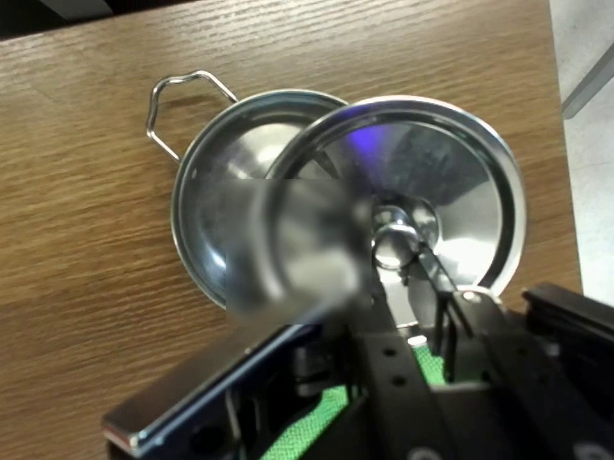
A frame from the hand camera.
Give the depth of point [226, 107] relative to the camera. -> The camera is 0.218 m from point [226, 107].
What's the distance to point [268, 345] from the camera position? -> Looks like 0.106 m.
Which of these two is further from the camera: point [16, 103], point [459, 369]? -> The more distant is point [16, 103].
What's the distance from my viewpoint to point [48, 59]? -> About 0.203 m.
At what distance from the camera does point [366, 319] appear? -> I'd estimate 0.118 m.
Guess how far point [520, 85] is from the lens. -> That's 0.230 m.
